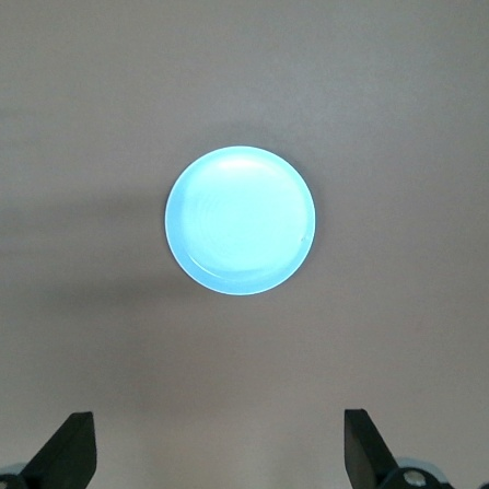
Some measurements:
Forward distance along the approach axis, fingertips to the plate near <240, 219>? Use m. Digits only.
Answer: 0.378
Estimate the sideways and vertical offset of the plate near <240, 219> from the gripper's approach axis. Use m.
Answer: right 0.005 and up 0.073
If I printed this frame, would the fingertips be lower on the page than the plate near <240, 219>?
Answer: yes
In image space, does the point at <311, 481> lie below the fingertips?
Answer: yes
